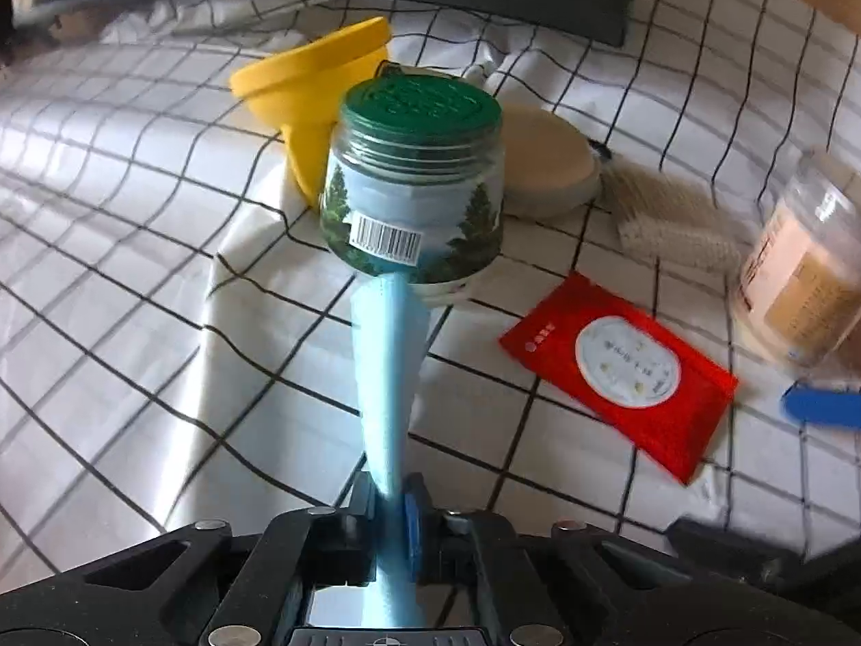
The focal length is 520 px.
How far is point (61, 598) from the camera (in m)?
0.06
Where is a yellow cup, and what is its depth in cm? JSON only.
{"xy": [293, 91], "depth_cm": 20.9}
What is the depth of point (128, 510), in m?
0.16
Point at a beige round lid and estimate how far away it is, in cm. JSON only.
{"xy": [548, 156], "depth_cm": 25.9}
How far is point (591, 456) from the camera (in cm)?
18.3
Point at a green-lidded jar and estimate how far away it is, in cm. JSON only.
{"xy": [415, 174], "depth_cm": 17.9}
